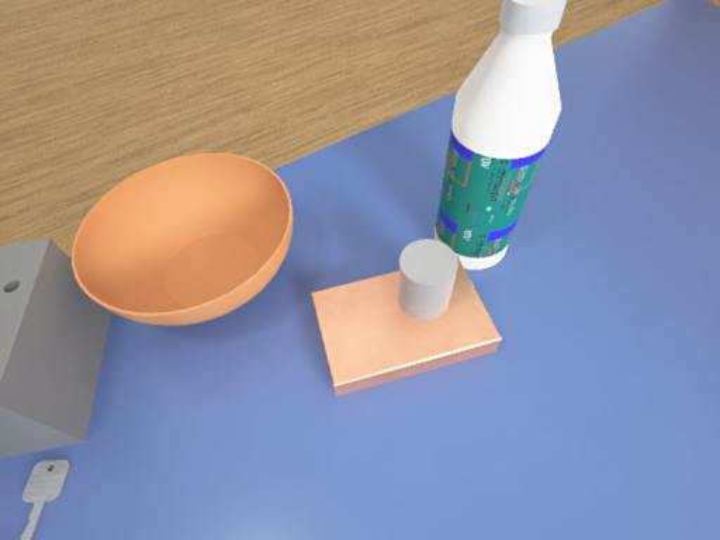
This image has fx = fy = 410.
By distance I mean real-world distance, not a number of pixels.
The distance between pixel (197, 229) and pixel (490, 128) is 255 millimetres.
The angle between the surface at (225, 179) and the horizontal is 64 deg.
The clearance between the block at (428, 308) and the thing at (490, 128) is 6 millimetres.
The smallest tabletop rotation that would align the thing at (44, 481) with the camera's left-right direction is 88 deg.
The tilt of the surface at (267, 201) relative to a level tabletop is 58 deg.
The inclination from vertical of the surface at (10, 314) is 90 deg.
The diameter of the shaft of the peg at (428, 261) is 37 millimetres.
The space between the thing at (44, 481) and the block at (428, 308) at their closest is 173 millimetres.
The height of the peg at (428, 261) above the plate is 44 millimetres.
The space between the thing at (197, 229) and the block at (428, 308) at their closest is 30 millimetres.
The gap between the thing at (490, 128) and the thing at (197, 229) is 112 millimetres.
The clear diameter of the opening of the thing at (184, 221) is 150 millimetres.
